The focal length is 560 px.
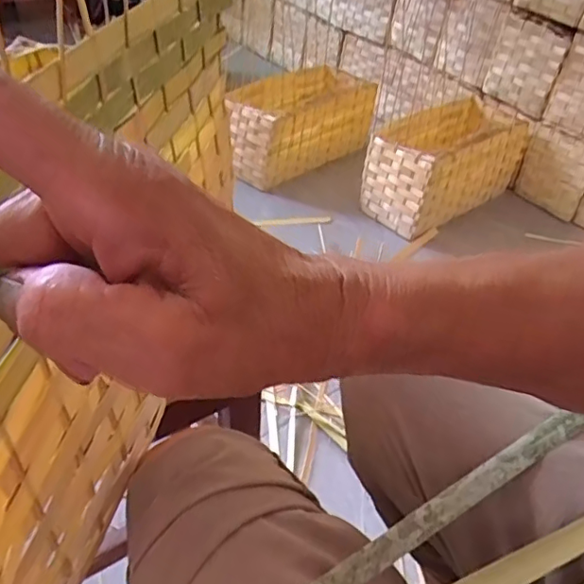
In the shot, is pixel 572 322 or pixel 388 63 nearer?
pixel 572 322

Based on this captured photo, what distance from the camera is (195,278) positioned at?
5.99 inches

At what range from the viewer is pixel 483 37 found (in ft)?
5.157

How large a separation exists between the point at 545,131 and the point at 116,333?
1542 millimetres

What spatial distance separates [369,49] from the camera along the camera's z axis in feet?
6.538

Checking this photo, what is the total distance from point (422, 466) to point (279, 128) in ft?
3.837

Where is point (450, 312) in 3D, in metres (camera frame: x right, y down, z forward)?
(0.056, 0.007, 0.198)

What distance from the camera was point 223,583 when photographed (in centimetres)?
30.8

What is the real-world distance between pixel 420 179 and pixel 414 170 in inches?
1.01

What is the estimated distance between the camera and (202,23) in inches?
16.68

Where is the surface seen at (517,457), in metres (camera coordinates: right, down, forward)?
(0.140, 0.103, 0.347)

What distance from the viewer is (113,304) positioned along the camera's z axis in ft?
0.480

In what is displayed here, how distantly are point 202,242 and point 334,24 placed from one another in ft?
7.098

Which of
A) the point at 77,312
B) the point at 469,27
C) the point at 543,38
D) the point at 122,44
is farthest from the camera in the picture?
the point at 469,27

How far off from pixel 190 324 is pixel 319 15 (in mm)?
2264

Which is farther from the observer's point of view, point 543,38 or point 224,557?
point 543,38

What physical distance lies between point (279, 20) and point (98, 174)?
2454mm

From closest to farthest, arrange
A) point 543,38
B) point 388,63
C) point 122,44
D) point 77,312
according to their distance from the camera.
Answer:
point 77,312 → point 122,44 → point 543,38 → point 388,63

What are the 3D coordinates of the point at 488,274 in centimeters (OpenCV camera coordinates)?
(7.3, -0.6, 20.7)

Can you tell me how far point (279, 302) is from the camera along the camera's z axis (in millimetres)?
166

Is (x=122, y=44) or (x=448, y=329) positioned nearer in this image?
(x=448, y=329)

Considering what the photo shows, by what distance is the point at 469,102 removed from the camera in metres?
1.555

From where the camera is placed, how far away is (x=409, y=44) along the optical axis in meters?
1.766
